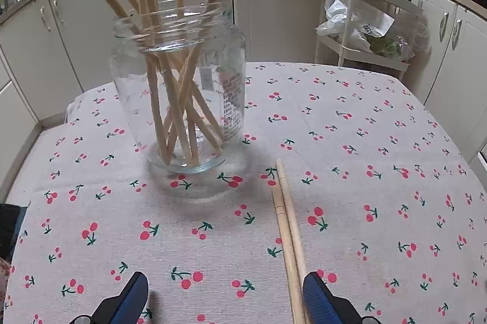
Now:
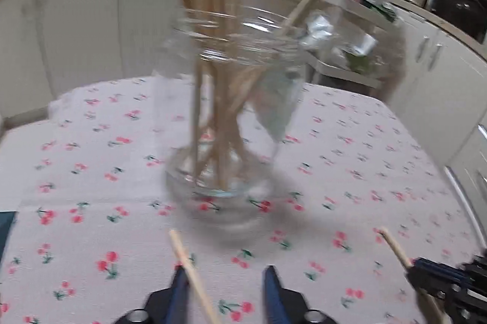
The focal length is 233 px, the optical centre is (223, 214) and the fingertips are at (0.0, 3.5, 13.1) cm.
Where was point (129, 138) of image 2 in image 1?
[124, 129]
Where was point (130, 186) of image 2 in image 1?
[117, 169]
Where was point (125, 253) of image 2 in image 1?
[105, 224]
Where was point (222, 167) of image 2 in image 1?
[184, 145]
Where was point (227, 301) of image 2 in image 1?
[179, 269]
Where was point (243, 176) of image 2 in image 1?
[217, 154]
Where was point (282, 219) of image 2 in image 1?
[250, 194]
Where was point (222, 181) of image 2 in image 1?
[189, 158]
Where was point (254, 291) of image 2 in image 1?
[207, 261]
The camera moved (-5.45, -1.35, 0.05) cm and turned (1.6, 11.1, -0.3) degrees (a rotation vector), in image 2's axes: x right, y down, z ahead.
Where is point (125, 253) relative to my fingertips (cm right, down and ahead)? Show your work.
Match in image 1: (105, 224)
Lens distortion: too large to triangulate
Depth by eye ~ 13.3 cm
Right of the camera ~ -6.0 cm
Down from the camera ~ 2.5 cm
Offset = (right, down, depth) - fingertips = (-6.0, 2.5, 13.3) - (0.0, 3.5, 13.1) = (-6.0, -1.0, 0.2) cm
Is that point where the fingertips would close? no
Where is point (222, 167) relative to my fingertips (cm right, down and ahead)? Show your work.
Match in image 1: (184, 145)
Lens distortion: small
Without the rotation = (184, 145) rotated by (-1.6, -11.1, 0.3) degrees = (136, 148)
Parallax in x = 136 - 222 = -86 px
Pixels from centre = 136 - 223 = -87 px
Depth = (focal length * move right - pixels from centre * move ahead) / parallax = (233 * (-5.45) - (-87) * 0.05) / (-86) = (-1269.85 - (-4.35)) / (-86) = -1265.5 / (-86) = 14.7 cm
Right of the camera = (x - centre x) * depth / focal length = (222 - 223) * 14.7 / 233 = -0.1 cm
Down from the camera = (y - centre y) * depth / focal length = (167 - 214) * 14.7 / 233 = -3.0 cm
Offset = (right, down, depth) - fingertips = (-0.1, -3.0, 14.7) - (0.0, 3.5, 13.1) = (-0.1, -6.5, 1.6) cm
Is that point where the fingertips would close? no
